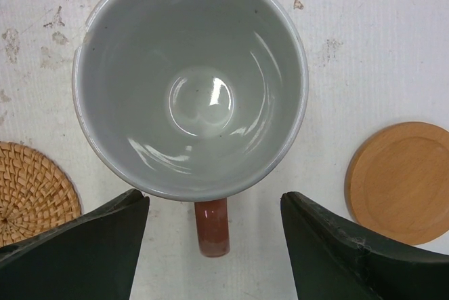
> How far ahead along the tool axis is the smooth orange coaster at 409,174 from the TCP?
Around 0.044 meters
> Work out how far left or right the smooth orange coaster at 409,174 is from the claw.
Right by 0.139 meters
